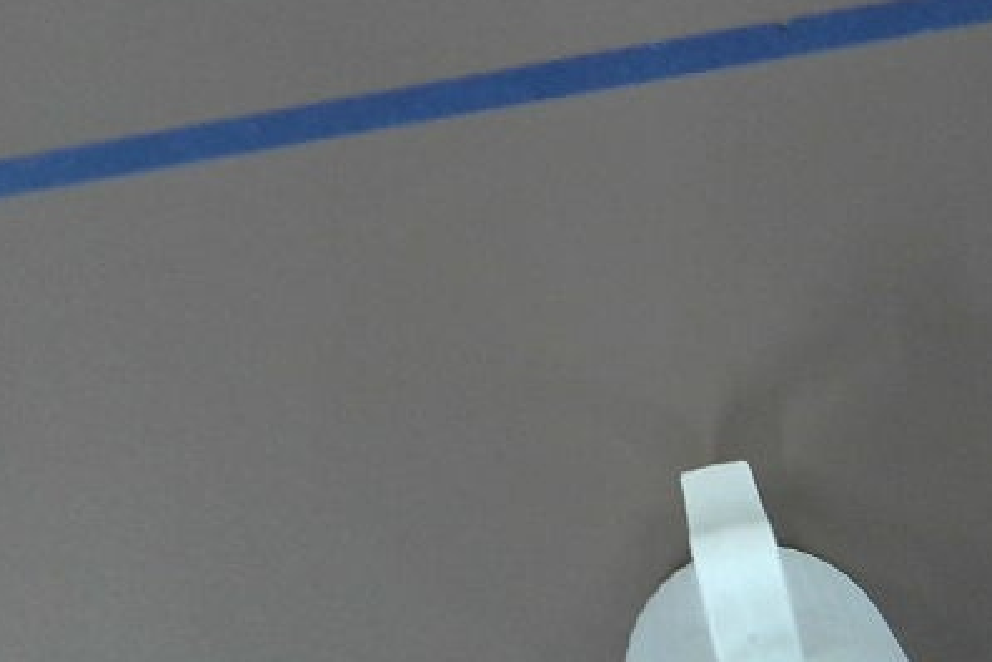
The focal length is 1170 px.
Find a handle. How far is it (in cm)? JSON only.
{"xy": [750, 618], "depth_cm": 24.9}
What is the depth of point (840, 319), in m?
0.32
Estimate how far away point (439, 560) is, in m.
0.33
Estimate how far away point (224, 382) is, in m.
0.33
